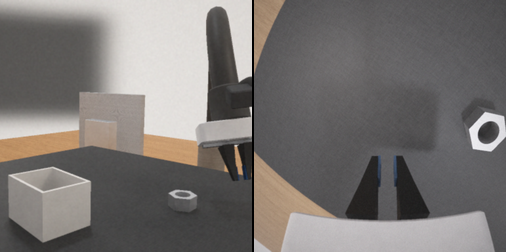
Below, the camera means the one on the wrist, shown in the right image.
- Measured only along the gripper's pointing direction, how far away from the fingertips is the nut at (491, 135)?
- Approx. 1.8 cm.
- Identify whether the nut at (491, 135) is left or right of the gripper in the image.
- Looks like right.
